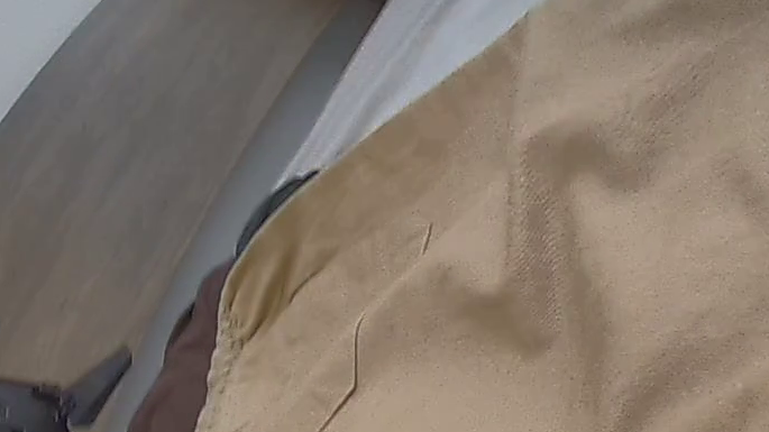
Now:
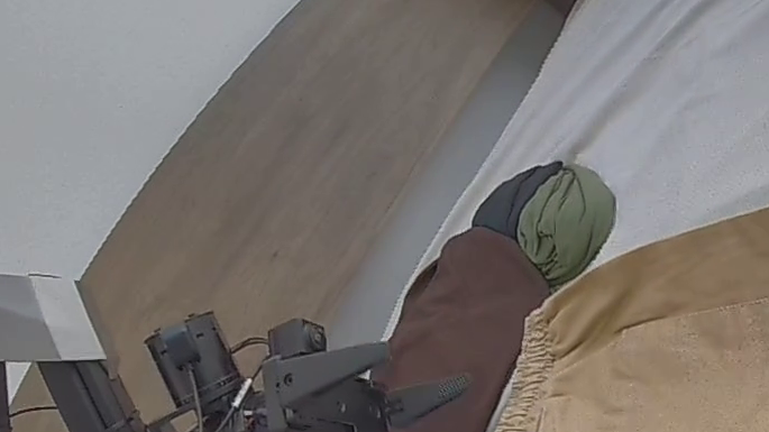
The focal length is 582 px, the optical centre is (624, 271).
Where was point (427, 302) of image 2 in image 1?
[179, 349]
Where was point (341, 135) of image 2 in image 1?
[131, 161]
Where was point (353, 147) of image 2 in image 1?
[143, 174]
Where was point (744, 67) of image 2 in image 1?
[492, 29]
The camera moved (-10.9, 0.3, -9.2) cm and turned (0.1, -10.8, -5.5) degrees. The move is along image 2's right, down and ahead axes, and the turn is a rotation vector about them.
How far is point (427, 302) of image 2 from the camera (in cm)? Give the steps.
Match in image 1: (179, 349)
Lens distortion: too large to triangulate
Depth by eye ≈ 61.9 cm
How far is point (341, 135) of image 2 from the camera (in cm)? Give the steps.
Match in image 1: (131, 161)
Lens distortion: too large to triangulate
Depth by eye ≈ 100.0 cm
